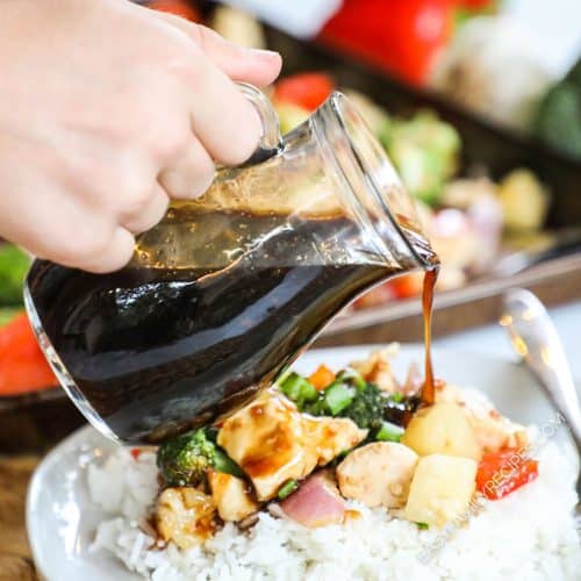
| the broccoli floret seen at (193, 459) depth | 0.525m. |
| the glass carafe seen at (230, 281) z-depth | 0.474m. |
| distance between the cooked chicken piece seen at (282, 442) and the broccoli floret seen at (193, 459) | 0.029m. |
| the cooked chicken piece seen at (282, 442) z-depth | 0.520m. |
| distance between the glass carafe seen at (230, 281) and the pineapple chunk seen at (440, 489) | 0.099m. |
| the pineapple chunk seen at (440, 489) depth value | 0.514m. |
| estimated depth of the spot at pixel (156, 45) | 0.422m. |
| camera depth of the spot at pixel (138, 492) | 0.557m. |
